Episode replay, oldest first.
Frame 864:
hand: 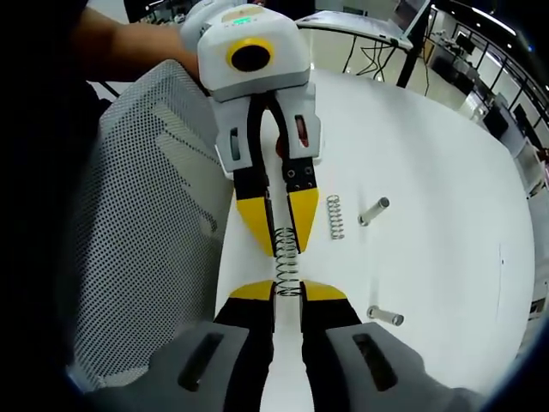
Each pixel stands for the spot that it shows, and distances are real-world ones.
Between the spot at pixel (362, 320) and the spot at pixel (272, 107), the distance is 234 mm.
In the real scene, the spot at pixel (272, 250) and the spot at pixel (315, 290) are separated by 46 mm, point to point.
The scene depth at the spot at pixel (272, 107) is 135 mm.
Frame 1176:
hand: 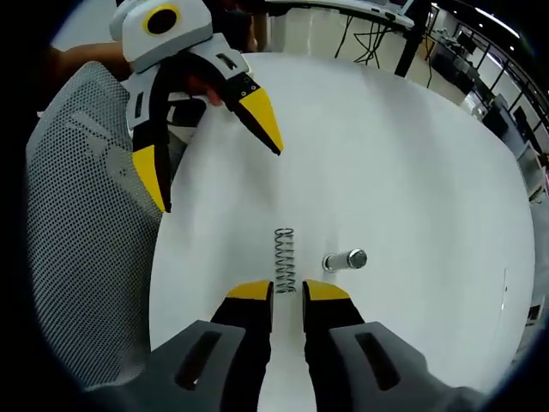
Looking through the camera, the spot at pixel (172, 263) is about 141 mm away.
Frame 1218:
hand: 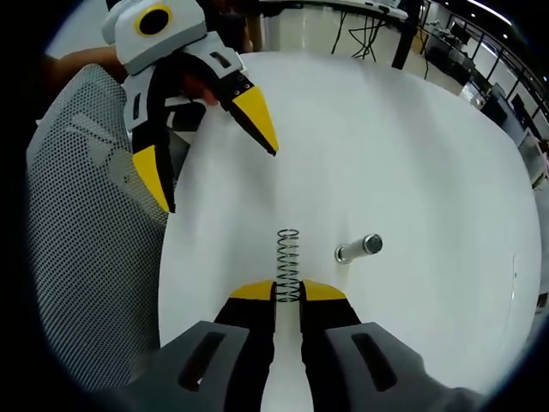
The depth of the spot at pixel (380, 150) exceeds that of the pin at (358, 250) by 85 mm.
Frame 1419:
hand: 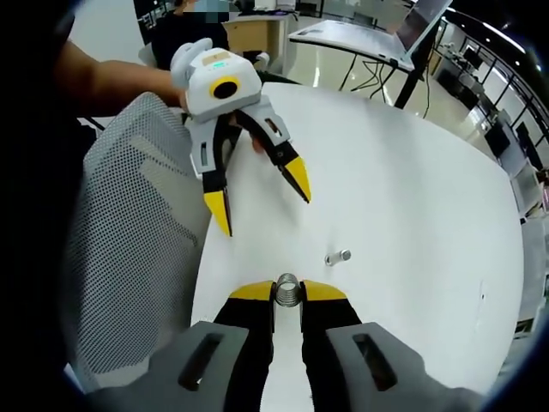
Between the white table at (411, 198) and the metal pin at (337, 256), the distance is 197 mm.
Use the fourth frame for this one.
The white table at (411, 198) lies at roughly 259 mm from the camera.
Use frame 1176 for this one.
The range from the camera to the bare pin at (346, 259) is 91 mm.
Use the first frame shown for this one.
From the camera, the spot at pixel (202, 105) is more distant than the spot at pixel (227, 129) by 81 mm.
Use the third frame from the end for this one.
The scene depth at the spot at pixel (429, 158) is 188 mm.
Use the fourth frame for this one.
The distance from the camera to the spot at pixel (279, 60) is 1633 mm.
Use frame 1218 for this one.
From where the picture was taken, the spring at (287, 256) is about 141 mm away.
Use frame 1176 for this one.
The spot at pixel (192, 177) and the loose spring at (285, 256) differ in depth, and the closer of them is the loose spring at (285, 256).
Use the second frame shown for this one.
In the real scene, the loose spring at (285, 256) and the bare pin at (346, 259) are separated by 63 mm, point to point.
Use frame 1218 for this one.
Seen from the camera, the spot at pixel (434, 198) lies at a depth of 155 mm.
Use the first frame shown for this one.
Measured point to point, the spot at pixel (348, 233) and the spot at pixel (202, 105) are 252 mm apart.
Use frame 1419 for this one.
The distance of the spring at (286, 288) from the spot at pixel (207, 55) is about 196 mm.
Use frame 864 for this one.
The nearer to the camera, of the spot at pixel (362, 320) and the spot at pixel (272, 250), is the spot at pixel (272, 250).
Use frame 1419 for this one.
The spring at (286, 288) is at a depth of 111 mm.
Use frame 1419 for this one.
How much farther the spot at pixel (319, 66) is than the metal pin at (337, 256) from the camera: 1624 mm.
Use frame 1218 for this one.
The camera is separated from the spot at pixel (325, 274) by 134 mm.
